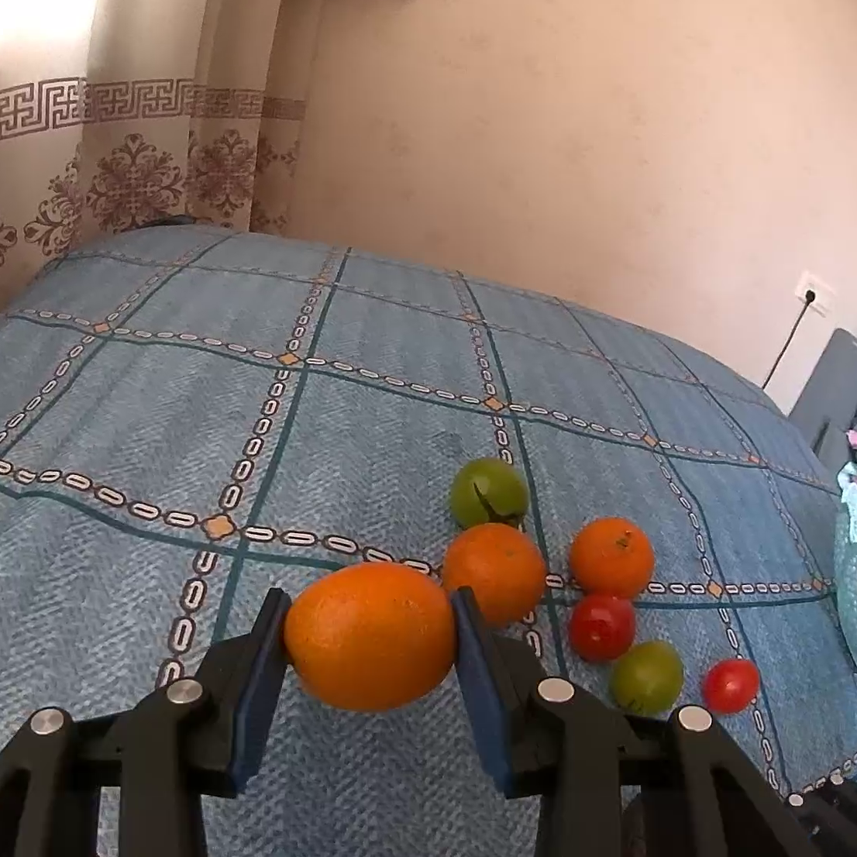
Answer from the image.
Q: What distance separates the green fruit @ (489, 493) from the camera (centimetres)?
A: 19.1
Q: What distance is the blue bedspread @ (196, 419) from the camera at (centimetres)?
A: 21.7
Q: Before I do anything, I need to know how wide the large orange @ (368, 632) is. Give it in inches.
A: 1.5
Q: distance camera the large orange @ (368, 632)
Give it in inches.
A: 3.9
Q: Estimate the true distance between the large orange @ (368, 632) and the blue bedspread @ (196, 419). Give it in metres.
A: 0.158
